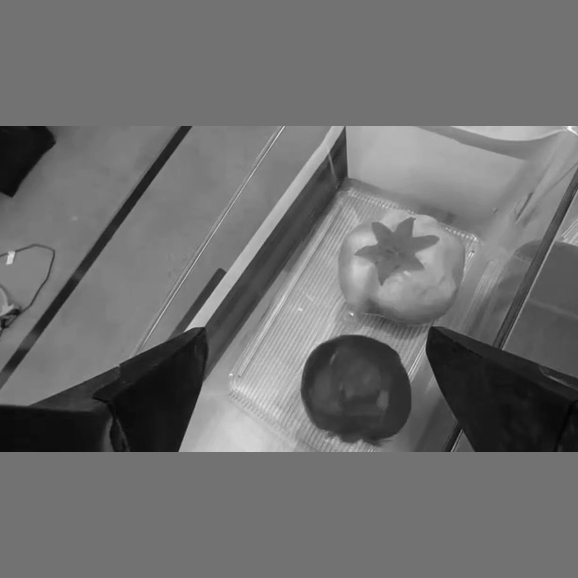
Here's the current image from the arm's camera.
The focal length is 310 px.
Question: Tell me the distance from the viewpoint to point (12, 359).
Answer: 1.453 metres.

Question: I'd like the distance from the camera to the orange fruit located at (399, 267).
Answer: 0.181 metres.

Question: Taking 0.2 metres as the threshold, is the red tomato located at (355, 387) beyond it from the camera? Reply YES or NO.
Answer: NO.

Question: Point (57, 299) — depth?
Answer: 1.489 metres.

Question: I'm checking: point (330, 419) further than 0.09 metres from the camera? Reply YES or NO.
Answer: YES.

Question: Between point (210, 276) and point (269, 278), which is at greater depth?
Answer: Point (269, 278).

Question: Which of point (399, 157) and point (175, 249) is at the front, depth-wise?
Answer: Point (399, 157).

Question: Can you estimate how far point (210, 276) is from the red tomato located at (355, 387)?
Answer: 0.114 metres.

